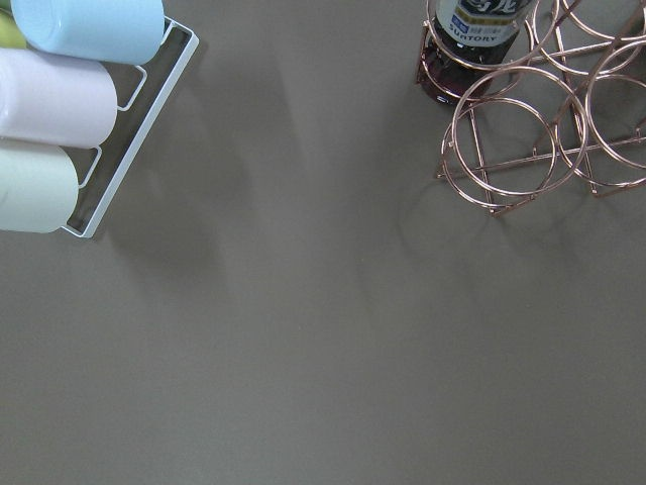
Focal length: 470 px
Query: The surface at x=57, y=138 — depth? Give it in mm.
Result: 356 mm
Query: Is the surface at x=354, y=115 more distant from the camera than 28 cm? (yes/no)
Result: Yes
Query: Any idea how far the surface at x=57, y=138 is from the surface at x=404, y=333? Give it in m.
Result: 0.326 m
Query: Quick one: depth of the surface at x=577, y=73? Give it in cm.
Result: 36.4 cm
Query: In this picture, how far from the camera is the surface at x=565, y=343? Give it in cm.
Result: 40.7 cm
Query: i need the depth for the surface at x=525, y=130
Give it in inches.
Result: 16.6 in
